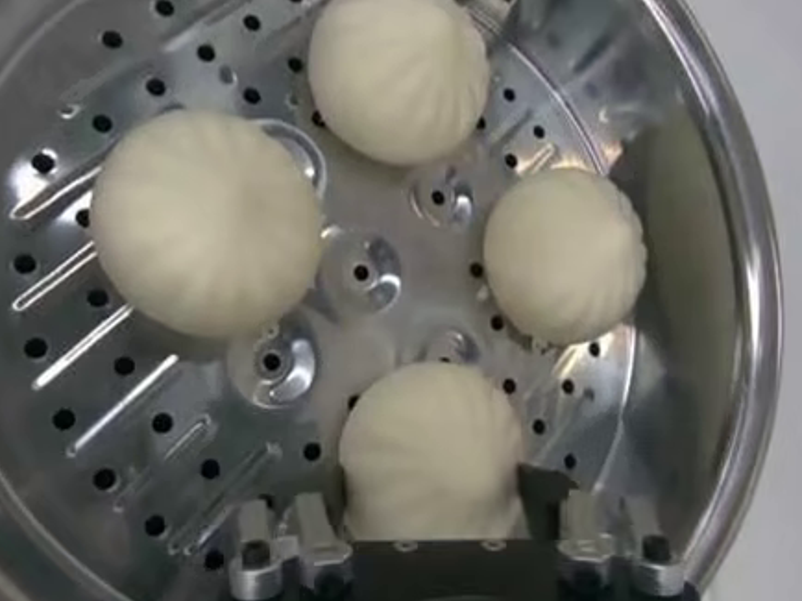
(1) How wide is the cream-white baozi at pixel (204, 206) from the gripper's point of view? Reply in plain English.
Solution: About 6.7 cm across.
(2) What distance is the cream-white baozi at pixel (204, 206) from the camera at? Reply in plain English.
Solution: Approximately 17.6 cm.
